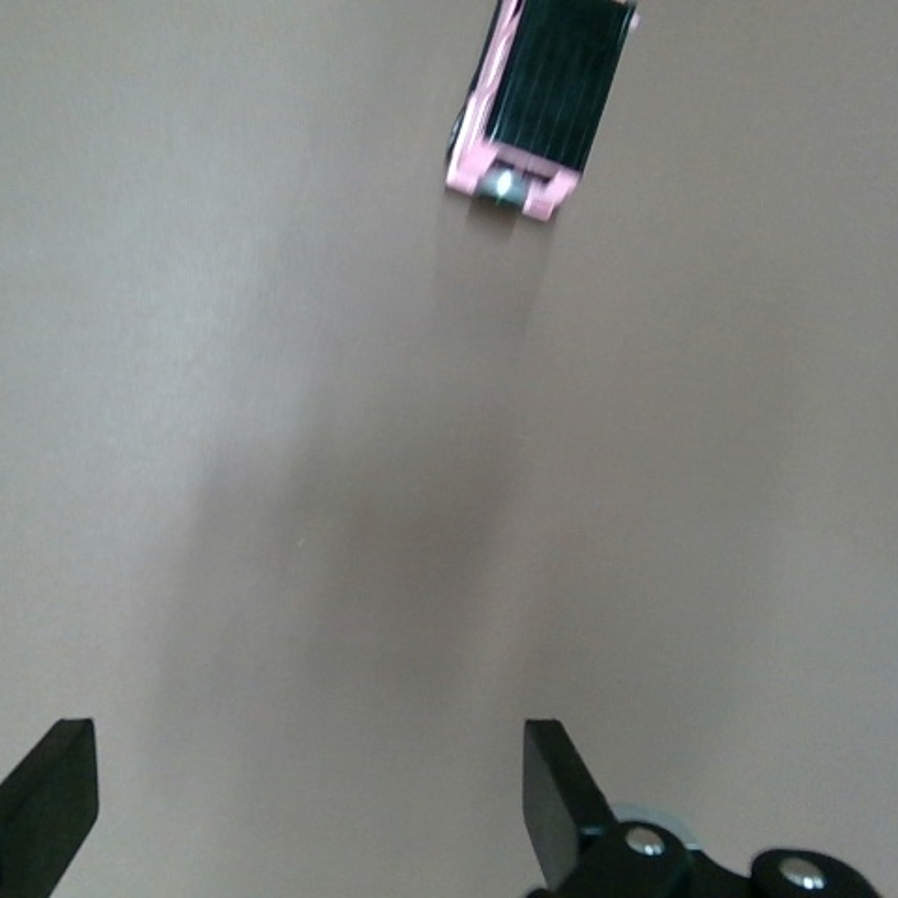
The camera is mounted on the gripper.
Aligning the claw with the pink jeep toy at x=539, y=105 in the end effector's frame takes 7.2 centimetres to the right and 17.4 centimetres up.
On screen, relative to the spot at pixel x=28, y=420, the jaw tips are lower.
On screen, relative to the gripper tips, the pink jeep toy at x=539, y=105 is higher.
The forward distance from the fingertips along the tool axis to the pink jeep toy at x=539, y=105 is 9.7 centimetres.
